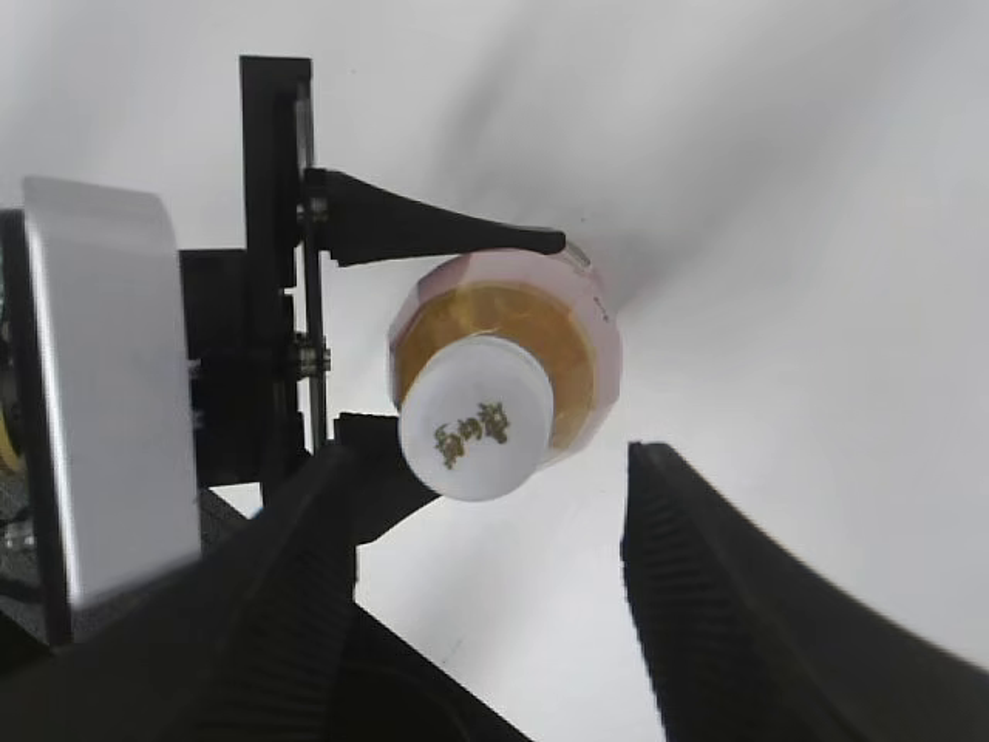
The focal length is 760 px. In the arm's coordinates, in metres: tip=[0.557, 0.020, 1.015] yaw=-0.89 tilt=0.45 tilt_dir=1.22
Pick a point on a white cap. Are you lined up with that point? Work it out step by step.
White cap: pixel (475, 421)
Going straight down, the gripper lands at: (530, 457)
Gap right in the picture ≈ -0.012 m
Gap up in the picture ≈ 0.008 m
Picture right, in the arm's axes = (cos(yaw), sin(yaw)) = (cos(-0.89), sin(-0.89)) = (0.629, -0.777)
Picture up, in the arm's axes = (-sin(yaw), cos(yaw)) = (0.777, 0.629)
Move = gap right × picture right + gap up × picture up = -0.012 × (0.629, -0.777) + 0.008 × (0.777, 0.629) = (-0.001, 0.014) m
Goal = tip + move = (0.557, 0.020) + (-0.001, 0.014) = (0.556, 0.034) m
Distance to move = √((-0.001)² + 0.014²) = 0.014 m
Lined up (within 0.02 m)? 0.014 < 0.02, so yes
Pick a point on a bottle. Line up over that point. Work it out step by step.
Bottle: pixel (502, 340)
Going straight down, the gripper lands at: (530, 457)
Gap right in the picture ≈ -0.009 m
Gap up in the picture ≈ 0.024 m
Picture right, in the arm's axes = (cos(yaw), sin(yaw)) = (cos(-0.89), sin(-0.89)) = (0.629, -0.777)
Picture up, in the arm's axes = (-sin(yaw), cos(yaw)) = (0.777, 0.629)
Move = gap right × picture right + gap up × picture up = -0.009 × (0.629, -0.777) + 0.024 × (0.777, 0.629) = (0.013, 0.022) m
Goal = tip + move = (0.557, 0.020) + (0.013, 0.022) = (0.570, 0.042) m
Distance to move = √(0.013² + 0.022²) = 0.026 m
Already lined up (within 0.02 m)? 0.026 ≥ 0.02, so no
